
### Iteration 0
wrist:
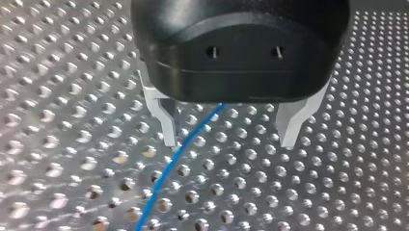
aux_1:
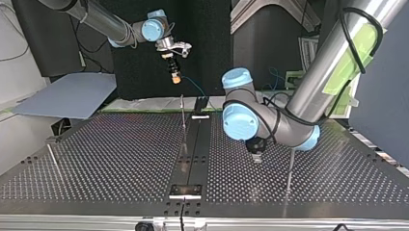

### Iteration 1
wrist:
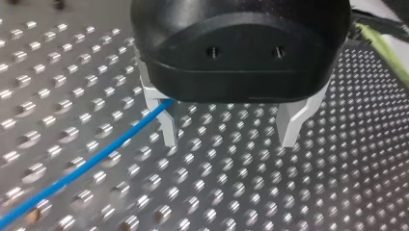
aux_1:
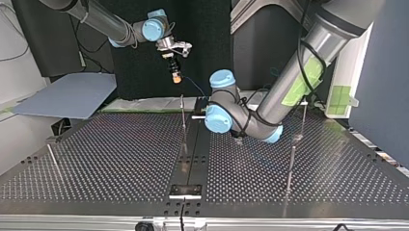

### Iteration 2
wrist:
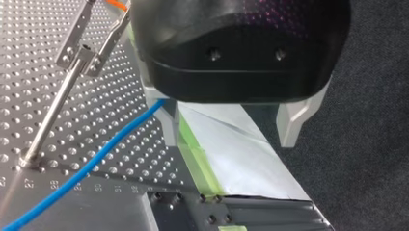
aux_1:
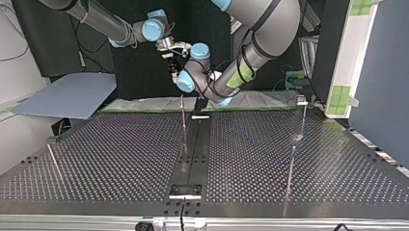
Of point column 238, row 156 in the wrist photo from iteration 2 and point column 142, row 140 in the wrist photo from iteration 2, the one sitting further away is point column 238, row 156 in the wrist photo from iteration 2.
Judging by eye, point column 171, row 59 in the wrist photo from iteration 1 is 8.1 cm from the camera.
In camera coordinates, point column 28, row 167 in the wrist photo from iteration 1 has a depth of 15.2 cm.
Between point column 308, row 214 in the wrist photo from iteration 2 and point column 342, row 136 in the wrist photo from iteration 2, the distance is 19.2 cm.
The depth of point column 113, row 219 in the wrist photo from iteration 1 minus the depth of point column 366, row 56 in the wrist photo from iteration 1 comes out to -31.3 cm.
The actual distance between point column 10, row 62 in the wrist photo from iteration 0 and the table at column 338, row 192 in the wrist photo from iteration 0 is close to 27.3 cm.
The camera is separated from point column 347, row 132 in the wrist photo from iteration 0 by 29.0 cm.
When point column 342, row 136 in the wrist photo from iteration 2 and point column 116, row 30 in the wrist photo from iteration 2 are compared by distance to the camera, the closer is point column 116, row 30 in the wrist photo from iteration 2.
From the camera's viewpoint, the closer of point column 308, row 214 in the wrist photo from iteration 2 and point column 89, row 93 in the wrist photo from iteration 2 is point column 89, row 93 in the wrist photo from iteration 2.
